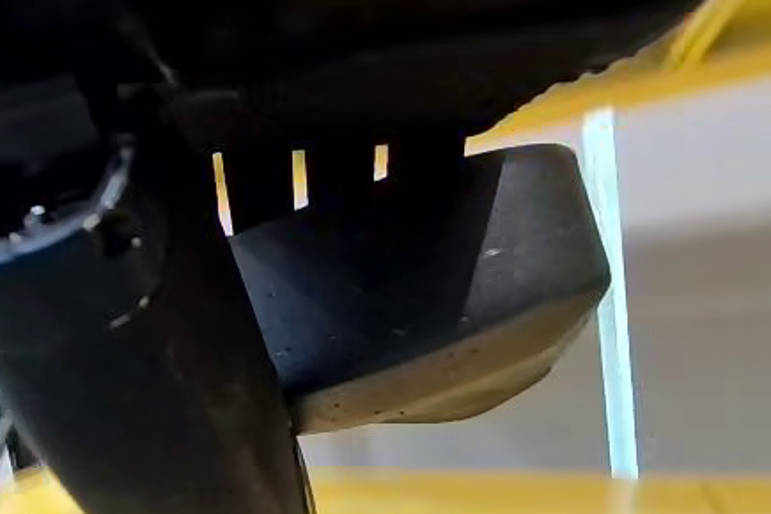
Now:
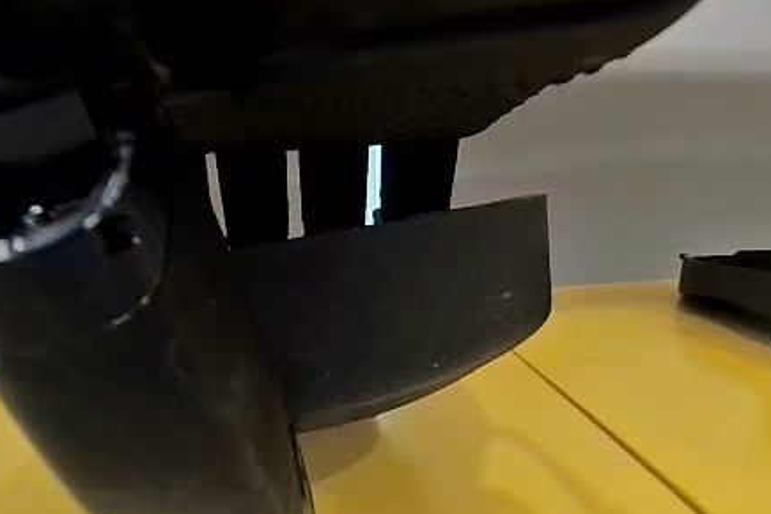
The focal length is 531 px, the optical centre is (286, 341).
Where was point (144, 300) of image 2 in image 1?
on the gripper
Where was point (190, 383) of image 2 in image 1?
on the gripper
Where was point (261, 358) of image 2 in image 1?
on the gripper
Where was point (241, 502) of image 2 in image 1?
on the gripper
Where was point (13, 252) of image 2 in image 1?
on the gripper
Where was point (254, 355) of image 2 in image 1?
on the gripper
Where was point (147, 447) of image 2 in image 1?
on the gripper
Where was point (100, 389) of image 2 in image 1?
on the gripper
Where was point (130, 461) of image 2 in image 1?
on the gripper
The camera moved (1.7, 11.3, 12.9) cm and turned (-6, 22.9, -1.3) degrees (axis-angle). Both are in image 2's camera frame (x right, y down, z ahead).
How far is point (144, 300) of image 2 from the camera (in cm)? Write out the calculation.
In image 1: it moves with the camera, so can't triangulate
Depth by eye ≈ 5.7 cm
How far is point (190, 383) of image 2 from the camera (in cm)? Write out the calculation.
In image 1: it moves with the camera, so can't triangulate
Depth by eye ≈ 6.3 cm
